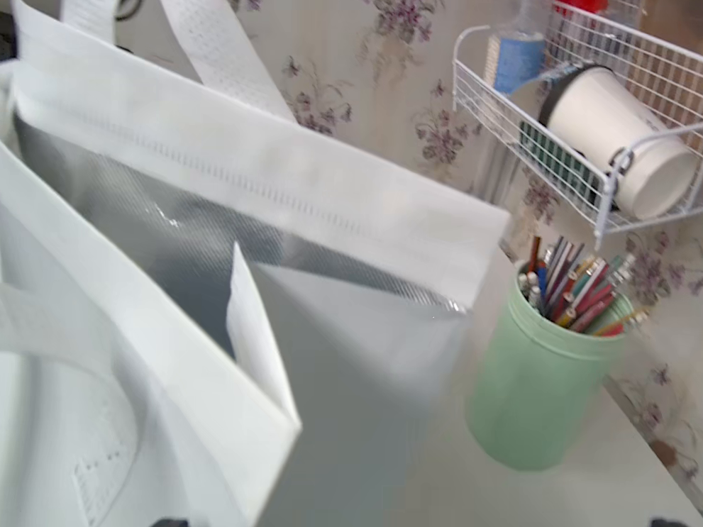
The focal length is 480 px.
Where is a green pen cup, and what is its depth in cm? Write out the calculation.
Location: (545, 367)
Endpoints: (483, 360), (586, 406)
Span in the image = √((586 - 483)² + (406 - 360)²) = 113 px
Physical span ≈ 9.3 cm
Depth = focal length · physical span / span in the image = 480 · 9.3 / 113 = 39.5 cm
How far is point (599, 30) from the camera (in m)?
0.470
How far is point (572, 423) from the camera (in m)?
0.418
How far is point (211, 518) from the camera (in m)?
0.091
